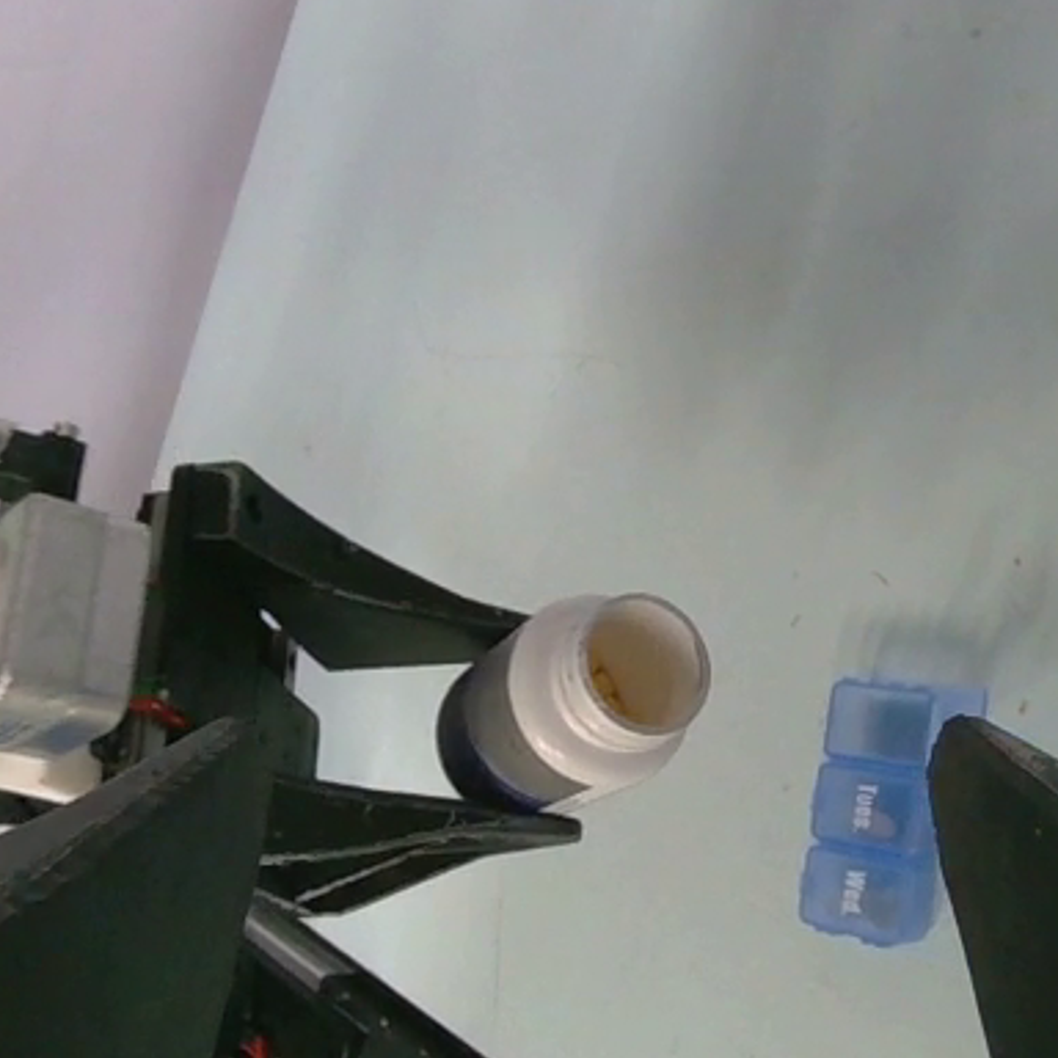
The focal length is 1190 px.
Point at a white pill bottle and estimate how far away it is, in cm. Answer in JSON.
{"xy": [571, 709], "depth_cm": 28.1}
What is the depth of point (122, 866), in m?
0.104
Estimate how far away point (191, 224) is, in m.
0.817
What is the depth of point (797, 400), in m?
0.471
